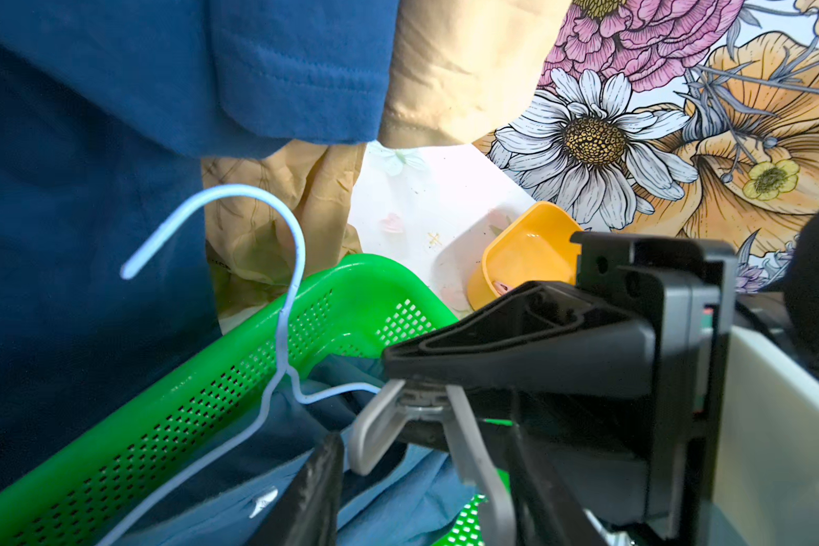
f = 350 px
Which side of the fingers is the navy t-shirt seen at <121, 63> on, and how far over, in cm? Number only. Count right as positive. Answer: -8.6
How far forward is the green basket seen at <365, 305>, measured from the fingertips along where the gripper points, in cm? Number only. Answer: 24.0
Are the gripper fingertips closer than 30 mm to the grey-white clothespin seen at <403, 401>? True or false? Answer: True.
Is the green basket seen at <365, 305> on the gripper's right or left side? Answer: left
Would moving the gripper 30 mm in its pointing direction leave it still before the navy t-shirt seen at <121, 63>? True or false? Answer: True.
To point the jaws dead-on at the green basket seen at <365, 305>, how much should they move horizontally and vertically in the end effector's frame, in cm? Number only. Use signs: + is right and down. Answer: -6.7, 12.1
